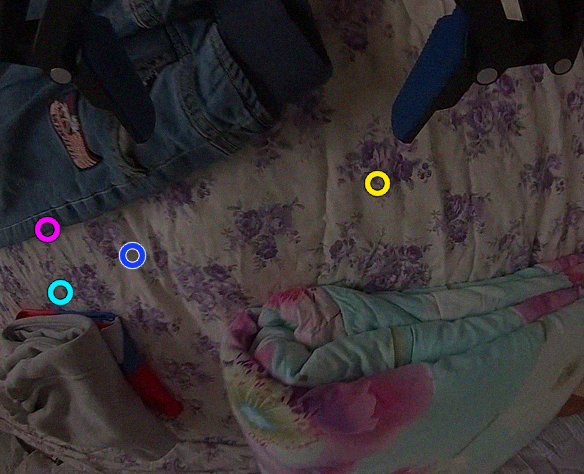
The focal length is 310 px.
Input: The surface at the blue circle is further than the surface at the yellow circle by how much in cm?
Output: Around 4.4 centimeters deeper.
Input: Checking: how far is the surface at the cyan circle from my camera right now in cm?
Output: The surface at the cyan circle sits about 28.6 centimeters away.
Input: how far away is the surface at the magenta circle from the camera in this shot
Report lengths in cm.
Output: About 21.7 centimeters from the camera.
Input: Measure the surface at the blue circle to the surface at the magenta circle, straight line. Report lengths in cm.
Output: Straight line: 9.1 centimeters.
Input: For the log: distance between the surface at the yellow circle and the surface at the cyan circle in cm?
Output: 36.1 centimeters or so.
